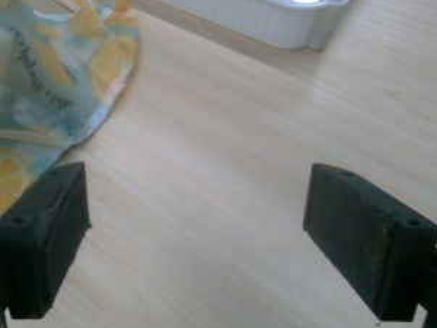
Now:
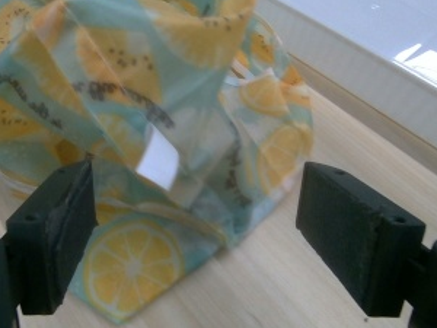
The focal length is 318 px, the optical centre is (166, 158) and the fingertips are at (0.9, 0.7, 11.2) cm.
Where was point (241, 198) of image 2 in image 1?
[57, 100]
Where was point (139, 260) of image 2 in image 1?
out of view
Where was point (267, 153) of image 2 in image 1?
[95, 68]
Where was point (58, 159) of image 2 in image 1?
out of view
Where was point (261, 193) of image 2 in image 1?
[95, 101]
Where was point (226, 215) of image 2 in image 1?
[49, 117]
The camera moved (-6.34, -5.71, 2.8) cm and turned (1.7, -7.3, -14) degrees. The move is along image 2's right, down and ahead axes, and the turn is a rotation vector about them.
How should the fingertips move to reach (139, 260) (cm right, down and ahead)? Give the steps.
Same point in image 1: out of view, so can't triangulate
Depth: about 16.5 cm
Right of the camera = (x - centre x) * depth / focal length = (139 - 166) * 16.5 / 318 = -1.4 cm
Down from the camera = (y - centre y) * depth / focal length = (260 - 158) * 16.5 / 318 = 5.3 cm
Offset = (right, down, depth) - fingertips = (-1.4, 5.3, 16.5) - (0.9, 0.7, 11.2) = (-2.3, 4.6, 5.3) cm
Between the fingers? no
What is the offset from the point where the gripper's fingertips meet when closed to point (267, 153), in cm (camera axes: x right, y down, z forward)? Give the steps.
Same point in image 1: (95, 68)
Lens distortion: small
Without the rotation = (95, 68) rotated by (-1.7, 7.3, 14) degrees = (159, 70)
Parallax in x = 159 - 267 = -108 px
Pixels from centre = 159 - 166 = -7 px
Depth = (focal length * move right - pixels from centre * move ahead) / parallax = (318 * (-6.34) - (-7) * 2.8) / (-108) = (-2016.12 - (-19.6)) / (-108) = -1996.52 / (-108) = 18.5 cm
Right of the camera = (x - centre x) * depth / focal length = (267 - 166) * 18.5 / 318 = 5.9 cm
Down from the camera = (y - centre y) * depth / focal length = (153 - 158) * 18.5 / 318 = -0.3 cm
Offset = (right, down, depth) - fingertips = (5.9, -0.3, 18.5) - (0.9, 0.7, 11.2) = (5.0, -1.0, 7.3) cm
Between the fingers? no
